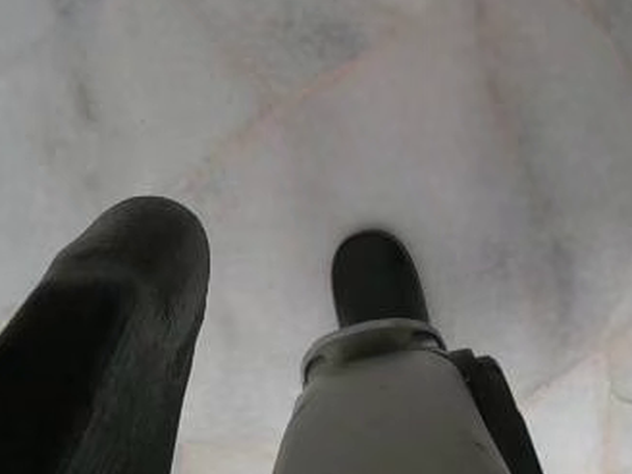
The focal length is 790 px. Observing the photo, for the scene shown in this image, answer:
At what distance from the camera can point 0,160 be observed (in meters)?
0.63

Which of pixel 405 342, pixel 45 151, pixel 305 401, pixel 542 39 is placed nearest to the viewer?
pixel 305 401

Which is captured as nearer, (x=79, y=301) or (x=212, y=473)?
(x=79, y=301)

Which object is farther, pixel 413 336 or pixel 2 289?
pixel 2 289

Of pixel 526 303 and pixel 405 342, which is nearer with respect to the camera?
pixel 405 342

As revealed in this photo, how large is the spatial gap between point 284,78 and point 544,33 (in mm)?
198

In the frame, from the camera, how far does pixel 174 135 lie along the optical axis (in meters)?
0.61

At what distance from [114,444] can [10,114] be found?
0.60 m

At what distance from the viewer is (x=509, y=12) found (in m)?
0.56

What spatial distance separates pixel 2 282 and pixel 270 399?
0.23 meters

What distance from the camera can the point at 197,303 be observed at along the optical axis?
0.335 feet

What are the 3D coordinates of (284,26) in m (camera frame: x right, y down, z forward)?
(-0.023, -0.159, 0.588)

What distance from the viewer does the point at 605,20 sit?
557mm

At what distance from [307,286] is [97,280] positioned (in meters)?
0.53

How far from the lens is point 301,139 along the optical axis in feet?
1.96

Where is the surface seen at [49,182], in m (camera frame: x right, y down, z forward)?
(-0.203, -0.043, 0.627)

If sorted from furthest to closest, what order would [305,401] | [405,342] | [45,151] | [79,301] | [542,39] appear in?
[45,151]
[542,39]
[405,342]
[305,401]
[79,301]

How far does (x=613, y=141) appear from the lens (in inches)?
22.32

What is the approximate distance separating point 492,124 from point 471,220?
7.5 centimetres

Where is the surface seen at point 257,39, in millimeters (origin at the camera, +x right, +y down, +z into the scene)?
(-43, -149, 592)

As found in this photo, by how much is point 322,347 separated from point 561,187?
277 millimetres

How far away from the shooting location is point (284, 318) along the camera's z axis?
615 mm

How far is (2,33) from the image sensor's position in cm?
61.8
